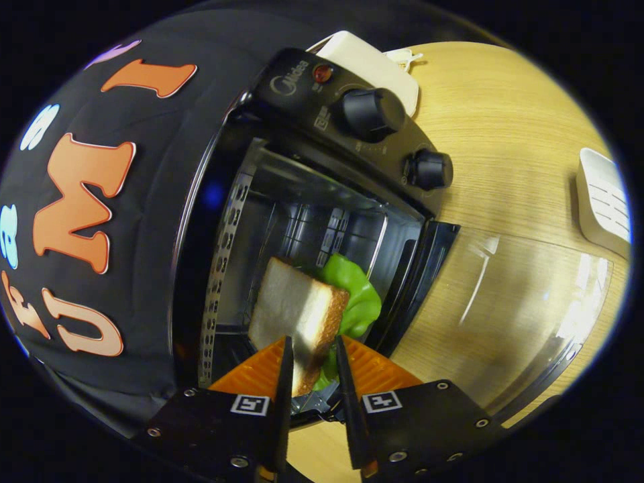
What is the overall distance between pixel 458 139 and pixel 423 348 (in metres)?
0.250

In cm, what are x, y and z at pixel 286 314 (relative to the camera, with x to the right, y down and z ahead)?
(-2.6, 6.1, 15.0)

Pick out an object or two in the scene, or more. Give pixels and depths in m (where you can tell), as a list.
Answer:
- sandwich [298, 312]: 0.141 m
- wooden table [503, 121]
- black toaster oven [335, 121]: 0.083 m
- black booth cloth [141, 235]: 0.393 m

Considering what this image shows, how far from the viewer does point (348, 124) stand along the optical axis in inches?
3.42

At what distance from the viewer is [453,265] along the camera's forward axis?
0.561 ft

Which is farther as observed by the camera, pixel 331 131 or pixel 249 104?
pixel 331 131

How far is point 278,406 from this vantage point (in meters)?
0.059

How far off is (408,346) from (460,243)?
0.396ft

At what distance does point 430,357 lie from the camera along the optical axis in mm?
156

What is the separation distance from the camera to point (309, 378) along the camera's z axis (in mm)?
121

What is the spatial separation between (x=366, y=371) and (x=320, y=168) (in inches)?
4.56

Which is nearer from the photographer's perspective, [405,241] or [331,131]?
[331,131]

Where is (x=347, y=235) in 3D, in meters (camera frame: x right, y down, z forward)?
(0.025, -0.007, 0.218)

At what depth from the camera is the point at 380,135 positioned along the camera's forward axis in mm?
92

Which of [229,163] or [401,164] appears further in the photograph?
[401,164]

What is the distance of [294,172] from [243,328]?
29.0 cm

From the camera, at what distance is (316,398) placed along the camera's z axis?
18.4 cm

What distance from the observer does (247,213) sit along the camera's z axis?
0.944 ft
